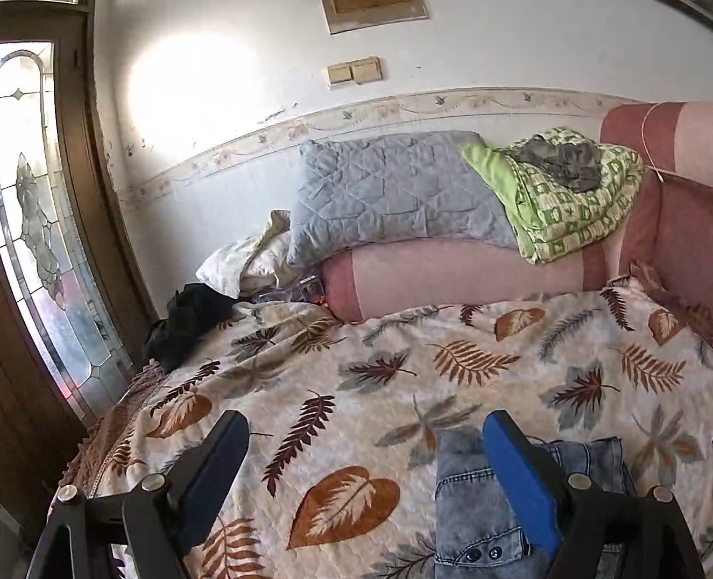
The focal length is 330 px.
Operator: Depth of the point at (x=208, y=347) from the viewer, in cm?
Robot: 81.5 centimetres
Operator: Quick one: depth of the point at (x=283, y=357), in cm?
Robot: 71.1 centimetres
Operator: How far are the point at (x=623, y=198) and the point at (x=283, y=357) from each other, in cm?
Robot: 95.4 centimetres
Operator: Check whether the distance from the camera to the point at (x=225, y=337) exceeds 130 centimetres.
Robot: No
